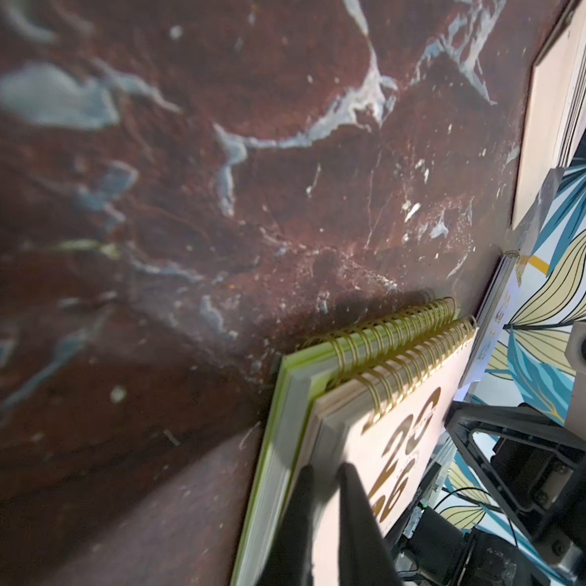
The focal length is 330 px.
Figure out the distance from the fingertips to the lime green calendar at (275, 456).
1.8 cm
